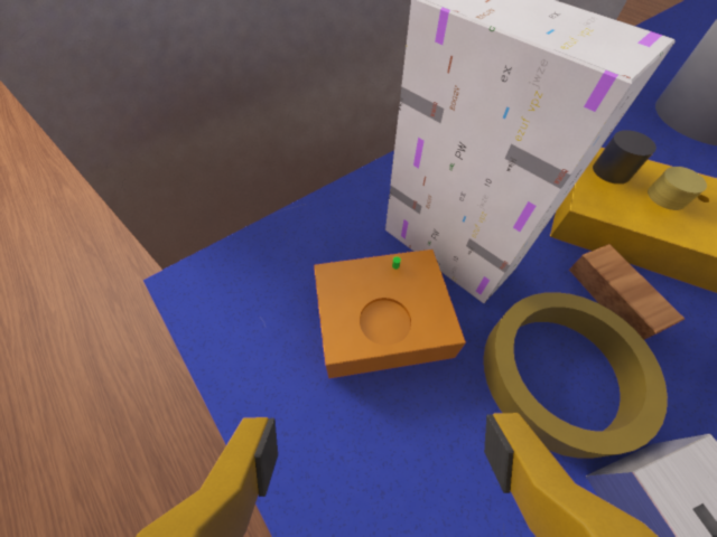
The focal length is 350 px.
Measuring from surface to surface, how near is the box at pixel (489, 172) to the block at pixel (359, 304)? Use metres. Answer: ~0.006 m.
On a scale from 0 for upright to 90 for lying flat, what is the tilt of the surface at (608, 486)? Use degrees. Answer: ~0 deg.
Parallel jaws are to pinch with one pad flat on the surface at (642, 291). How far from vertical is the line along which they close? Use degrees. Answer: ~0 deg.
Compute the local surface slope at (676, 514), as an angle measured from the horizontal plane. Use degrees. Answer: ~0 deg.
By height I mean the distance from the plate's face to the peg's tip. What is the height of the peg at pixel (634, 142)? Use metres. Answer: ~0.029 m.
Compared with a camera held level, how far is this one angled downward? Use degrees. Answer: ~57 deg.
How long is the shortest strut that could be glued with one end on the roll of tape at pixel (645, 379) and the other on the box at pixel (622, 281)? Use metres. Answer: ~0.014 m.
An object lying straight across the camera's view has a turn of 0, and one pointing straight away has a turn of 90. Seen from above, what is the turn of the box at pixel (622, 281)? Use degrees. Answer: ~67 deg.
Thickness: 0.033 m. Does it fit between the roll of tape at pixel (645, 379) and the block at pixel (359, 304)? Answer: No.
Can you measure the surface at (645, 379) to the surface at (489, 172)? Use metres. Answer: ~0.155 m.
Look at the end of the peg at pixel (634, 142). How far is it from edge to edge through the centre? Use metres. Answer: ~0.030 m.
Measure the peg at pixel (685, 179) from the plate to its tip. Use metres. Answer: ~0.018 m.
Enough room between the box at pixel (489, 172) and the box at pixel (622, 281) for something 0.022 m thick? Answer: Yes.
